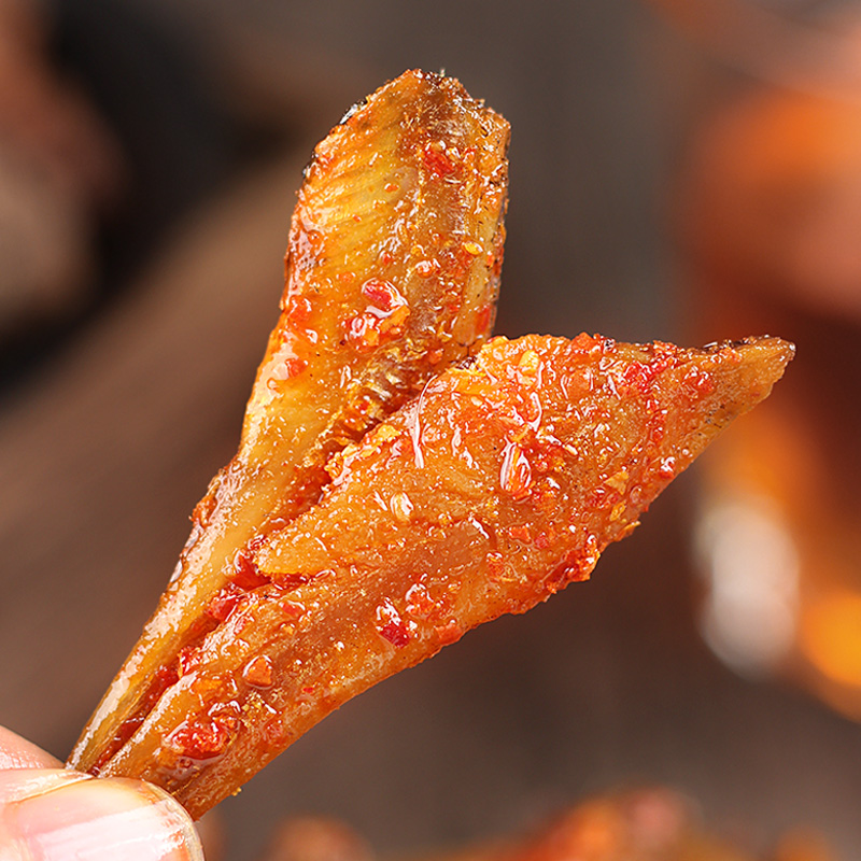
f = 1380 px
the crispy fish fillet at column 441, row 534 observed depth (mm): 99
